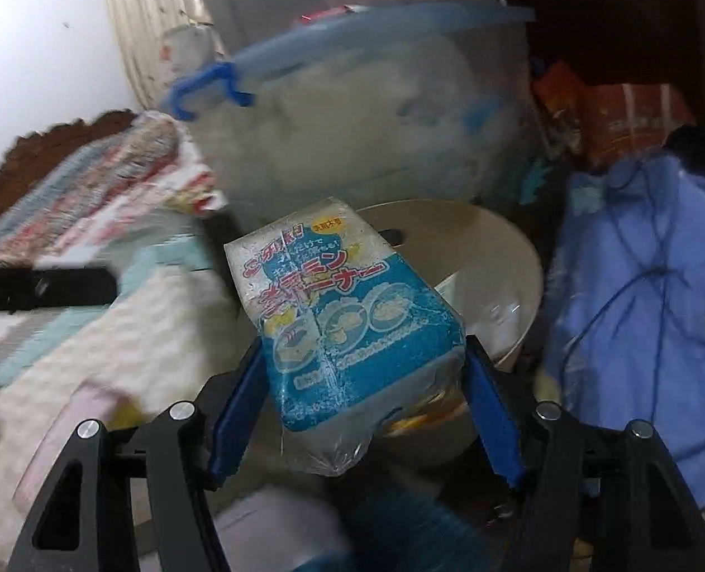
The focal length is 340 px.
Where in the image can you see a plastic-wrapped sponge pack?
[343, 311]

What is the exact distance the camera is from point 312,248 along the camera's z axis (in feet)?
0.430

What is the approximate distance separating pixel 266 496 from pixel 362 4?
38.9 centimetres

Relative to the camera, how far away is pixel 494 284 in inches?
9.26

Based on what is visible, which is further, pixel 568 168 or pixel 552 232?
pixel 568 168

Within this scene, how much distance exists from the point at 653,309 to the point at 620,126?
0.574 m

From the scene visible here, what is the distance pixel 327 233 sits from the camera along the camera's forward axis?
136 millimetres

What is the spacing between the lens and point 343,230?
13.7 centimetres

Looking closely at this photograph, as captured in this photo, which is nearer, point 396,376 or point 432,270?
point 396,376

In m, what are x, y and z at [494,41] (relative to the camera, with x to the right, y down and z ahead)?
(0.190, -0.327, 0.349)

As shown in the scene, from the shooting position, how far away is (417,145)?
0.930 feet

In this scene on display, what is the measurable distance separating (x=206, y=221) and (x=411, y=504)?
0.557 meters

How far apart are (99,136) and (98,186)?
3.112 ft

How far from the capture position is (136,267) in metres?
0.364

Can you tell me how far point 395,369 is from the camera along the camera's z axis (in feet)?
0.311

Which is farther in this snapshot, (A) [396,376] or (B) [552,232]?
(B) [552,232]

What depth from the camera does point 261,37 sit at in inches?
13.35

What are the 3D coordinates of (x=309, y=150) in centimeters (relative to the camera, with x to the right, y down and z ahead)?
(-4.4, -13.4, 32.4)
